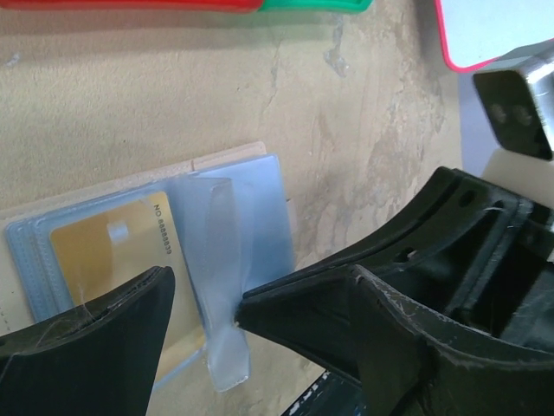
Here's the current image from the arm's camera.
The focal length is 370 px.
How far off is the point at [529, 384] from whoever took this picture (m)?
Roughly 0.045 metres from the viewpoint.
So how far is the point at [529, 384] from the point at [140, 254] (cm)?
I get 15.3 centimetres.
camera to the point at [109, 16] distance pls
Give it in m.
Somewhere near 0.166 metres.
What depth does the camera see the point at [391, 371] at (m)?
The camera is 0.090 metres from the point at [391, 371].
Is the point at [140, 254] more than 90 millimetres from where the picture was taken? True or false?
true
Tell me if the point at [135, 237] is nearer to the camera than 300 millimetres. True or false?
true
